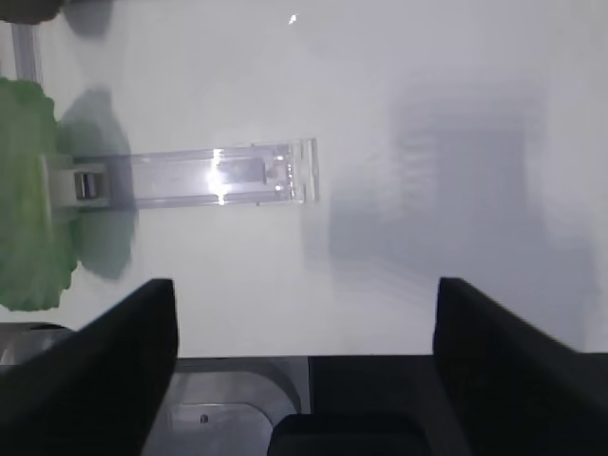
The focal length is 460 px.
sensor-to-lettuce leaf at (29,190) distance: 9 in
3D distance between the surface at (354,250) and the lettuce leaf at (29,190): 7 in
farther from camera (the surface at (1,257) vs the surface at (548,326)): the surface at (548,326)
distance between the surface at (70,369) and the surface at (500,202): 10 in
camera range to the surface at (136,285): 12 in
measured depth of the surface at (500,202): 11 in
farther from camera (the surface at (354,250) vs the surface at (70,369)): the surface at (354,250)
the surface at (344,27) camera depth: 10 in
